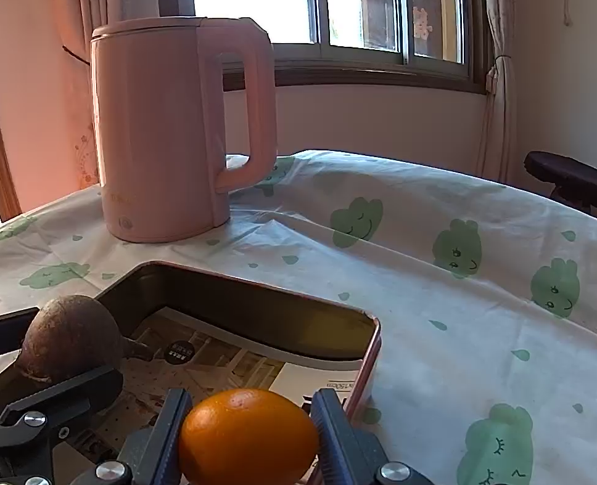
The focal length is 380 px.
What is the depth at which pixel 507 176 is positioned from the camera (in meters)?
2.036

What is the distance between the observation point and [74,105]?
0.783 metres

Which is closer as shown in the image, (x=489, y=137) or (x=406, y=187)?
(x=406, y=187)

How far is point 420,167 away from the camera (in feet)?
1.170

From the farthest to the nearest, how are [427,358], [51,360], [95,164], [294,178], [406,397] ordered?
[95,164]
[294,178]
[427,358]
[406,397]
[51,360]

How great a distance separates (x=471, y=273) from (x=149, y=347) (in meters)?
0.248

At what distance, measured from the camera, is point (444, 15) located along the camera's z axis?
5.651 ft

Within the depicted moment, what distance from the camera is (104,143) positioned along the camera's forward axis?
1.052 feet

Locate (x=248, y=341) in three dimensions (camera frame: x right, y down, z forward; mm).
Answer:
(-30, 59, 218)

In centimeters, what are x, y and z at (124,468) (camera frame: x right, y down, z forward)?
(-3.7, 4.8, 6.5)

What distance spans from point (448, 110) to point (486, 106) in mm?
403

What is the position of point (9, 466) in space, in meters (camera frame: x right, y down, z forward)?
(-0.081, 0.061, 0.069)

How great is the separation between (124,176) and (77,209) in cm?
11.1

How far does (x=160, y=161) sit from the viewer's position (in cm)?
32.0

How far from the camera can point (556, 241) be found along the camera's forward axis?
0.264 meters

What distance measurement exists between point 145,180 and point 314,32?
1221 mm

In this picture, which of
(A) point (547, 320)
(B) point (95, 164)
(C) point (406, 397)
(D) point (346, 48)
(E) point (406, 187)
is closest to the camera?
(C) point (406, 397)

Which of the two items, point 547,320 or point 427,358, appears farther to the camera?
point 547,320

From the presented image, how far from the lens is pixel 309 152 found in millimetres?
417

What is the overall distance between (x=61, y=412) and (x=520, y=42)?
8.520 ft

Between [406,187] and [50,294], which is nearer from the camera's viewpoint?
[50,294]

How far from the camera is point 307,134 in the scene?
132.4 cm

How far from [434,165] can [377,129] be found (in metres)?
0.492
